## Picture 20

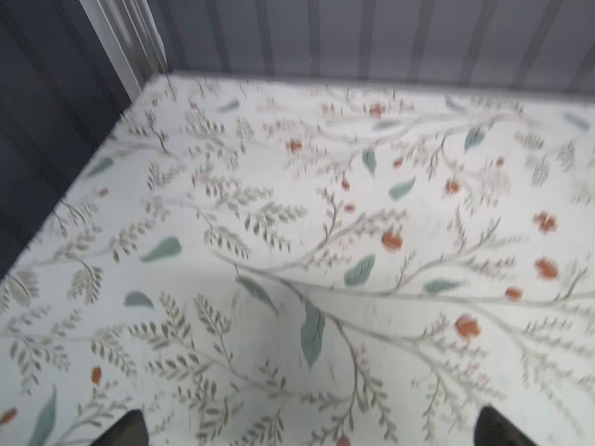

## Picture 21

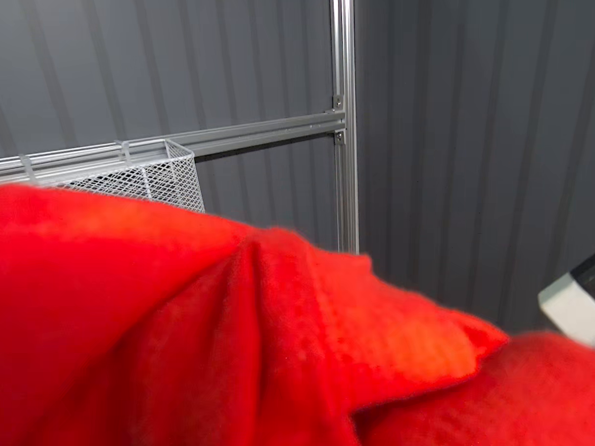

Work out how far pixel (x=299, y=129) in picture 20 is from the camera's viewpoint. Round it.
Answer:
32 cm
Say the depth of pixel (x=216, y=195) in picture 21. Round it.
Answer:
55 cm
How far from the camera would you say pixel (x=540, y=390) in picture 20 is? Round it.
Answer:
18 cm
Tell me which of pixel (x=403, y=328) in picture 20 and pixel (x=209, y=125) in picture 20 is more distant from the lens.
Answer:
pixel (x=209, y=125) in picture 20
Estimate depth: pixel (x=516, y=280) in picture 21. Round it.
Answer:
53 cm
